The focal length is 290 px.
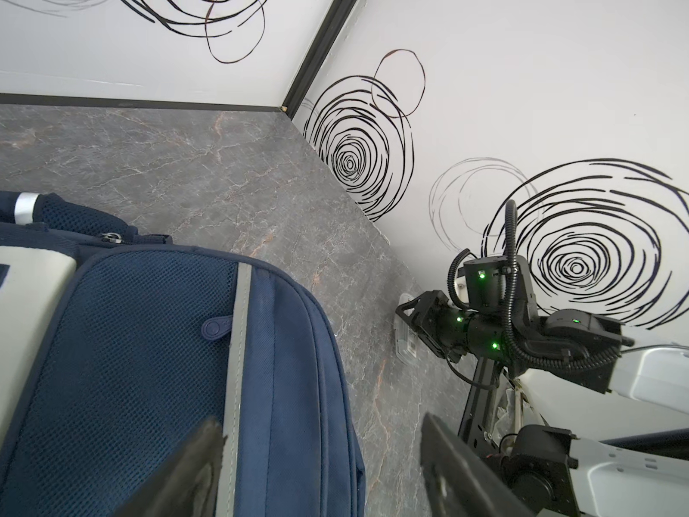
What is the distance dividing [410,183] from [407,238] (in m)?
0.122

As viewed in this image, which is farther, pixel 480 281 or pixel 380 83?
pixel 380 83

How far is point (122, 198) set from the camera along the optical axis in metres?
0.346

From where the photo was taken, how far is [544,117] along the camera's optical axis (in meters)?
0.527

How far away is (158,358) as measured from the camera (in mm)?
171

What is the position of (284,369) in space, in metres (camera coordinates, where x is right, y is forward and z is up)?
(-0.043, 0.197, -0.073)

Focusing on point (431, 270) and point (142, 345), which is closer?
point (142, 345)

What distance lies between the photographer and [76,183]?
320 millimetres

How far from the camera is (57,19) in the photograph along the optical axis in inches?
13.13

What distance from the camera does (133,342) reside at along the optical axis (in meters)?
0.168

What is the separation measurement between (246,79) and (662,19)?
0.665m

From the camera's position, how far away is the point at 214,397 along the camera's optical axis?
0.574 ft

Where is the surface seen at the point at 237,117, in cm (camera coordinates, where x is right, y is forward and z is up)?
(-22.2, 58.3, 27.0)

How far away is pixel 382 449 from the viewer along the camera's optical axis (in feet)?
1.284

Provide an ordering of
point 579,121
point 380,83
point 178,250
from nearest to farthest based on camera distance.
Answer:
1. point 178,250
2. point 579,121
3. point 380,83

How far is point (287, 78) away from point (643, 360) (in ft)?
2.485

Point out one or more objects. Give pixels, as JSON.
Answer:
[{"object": "clear plastic compass case", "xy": [405, 347]}]

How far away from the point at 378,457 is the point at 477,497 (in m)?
0.375
